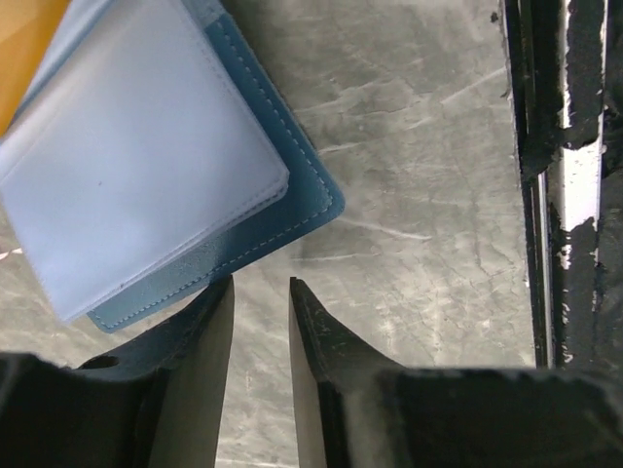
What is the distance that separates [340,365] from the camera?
75 millimetres

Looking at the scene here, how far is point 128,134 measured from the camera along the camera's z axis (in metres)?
0.110

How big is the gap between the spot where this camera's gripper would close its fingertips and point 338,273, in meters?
0.030

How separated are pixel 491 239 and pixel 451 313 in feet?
0.121

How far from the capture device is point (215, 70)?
0.100m

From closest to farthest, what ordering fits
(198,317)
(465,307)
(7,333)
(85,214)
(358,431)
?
1. (358,431)
2. (198,317)
3. (85,214)
4. (465,307)
5. (7,333)

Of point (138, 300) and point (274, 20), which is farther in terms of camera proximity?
point (138, 300)

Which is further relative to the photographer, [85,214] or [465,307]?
[465,307]

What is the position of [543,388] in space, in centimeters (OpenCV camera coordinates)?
(1.8, 1.2, 3.4)

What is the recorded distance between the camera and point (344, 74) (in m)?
0.117

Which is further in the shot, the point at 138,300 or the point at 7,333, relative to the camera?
the point at 7,333

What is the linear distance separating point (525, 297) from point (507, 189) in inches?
1.93

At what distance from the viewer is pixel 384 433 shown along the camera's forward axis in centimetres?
3.5

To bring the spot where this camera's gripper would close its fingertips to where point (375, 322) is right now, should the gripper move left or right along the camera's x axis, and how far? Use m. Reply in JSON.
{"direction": "right", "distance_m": 0.044}

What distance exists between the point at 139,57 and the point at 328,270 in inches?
3.75

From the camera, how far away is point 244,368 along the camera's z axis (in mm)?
199

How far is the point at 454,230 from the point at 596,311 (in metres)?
0.065

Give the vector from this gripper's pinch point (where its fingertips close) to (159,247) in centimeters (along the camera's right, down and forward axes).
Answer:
(-2.4, -1.5, -3.4)

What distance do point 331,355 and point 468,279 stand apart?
0.309 ft

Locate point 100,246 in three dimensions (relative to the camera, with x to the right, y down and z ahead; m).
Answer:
(-0.063, 0.004, 0.121)

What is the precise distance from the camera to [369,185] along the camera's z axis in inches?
5.41

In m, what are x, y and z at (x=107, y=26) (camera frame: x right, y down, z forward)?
(-0.053, -0.054, 0.105)

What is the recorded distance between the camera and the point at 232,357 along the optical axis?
7.67 inches

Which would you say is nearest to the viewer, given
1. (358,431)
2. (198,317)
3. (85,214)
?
(358,431)

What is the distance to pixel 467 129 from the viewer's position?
12.4 cm

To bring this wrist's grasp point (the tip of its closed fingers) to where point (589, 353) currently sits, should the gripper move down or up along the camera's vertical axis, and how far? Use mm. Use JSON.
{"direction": "down", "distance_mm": 29}
